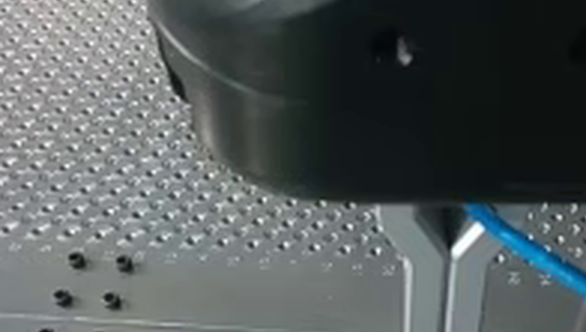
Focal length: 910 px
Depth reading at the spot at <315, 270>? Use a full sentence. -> The spot at <315, 270> lies at roughly 57.4 centimeters from the camera.
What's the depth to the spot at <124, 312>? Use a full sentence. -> Along the camera's viewing axis, the spot at <124, 312> is 55.7 centimeters out.
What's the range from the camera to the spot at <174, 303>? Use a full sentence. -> The photo places the spot at <174, 303> at a depth of 56.0 centimeters.
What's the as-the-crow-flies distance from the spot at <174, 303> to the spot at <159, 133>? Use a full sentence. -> Between the spot at <174, 303> and the spot at <159, 133>, the distance is 16.0 centimeters.
